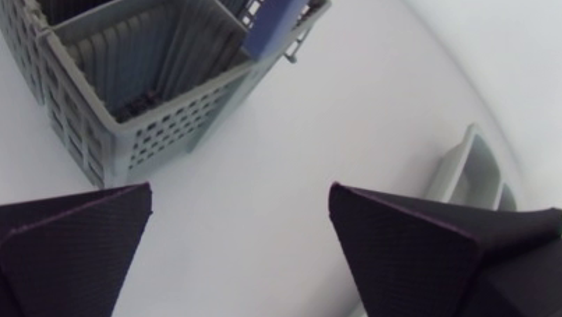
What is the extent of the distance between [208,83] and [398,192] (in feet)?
0.851

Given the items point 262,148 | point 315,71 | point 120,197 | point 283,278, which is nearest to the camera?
point 120,197

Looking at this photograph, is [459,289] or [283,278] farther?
[283,278]

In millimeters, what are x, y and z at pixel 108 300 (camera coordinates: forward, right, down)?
(76, -48, 44)

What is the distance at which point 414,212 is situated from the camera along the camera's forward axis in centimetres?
7.2

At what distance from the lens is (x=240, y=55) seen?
14.0cm

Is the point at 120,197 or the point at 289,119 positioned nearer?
the point at 120,197

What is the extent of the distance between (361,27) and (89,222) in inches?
16.48

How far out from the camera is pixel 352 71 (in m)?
0.351

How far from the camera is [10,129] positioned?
6.28 inches

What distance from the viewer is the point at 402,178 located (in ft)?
1.079

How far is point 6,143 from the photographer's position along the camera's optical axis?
0.156m

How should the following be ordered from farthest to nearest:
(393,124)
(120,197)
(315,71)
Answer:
(393,124), (315,71), (120,197)

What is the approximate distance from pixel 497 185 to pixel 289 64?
0.993 feet

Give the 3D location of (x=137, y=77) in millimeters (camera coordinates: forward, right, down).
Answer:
(166, -83, -46)

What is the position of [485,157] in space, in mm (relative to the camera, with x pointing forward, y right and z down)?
(356, 270, 9)

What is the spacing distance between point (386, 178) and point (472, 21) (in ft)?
1.311

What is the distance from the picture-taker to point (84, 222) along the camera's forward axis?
64 mm

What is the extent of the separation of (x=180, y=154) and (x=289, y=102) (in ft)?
0.378

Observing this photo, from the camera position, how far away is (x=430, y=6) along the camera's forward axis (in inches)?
20.09

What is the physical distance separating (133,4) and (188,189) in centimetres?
13.1

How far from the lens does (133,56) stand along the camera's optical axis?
148 mm

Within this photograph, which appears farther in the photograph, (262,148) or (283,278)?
(262,148)
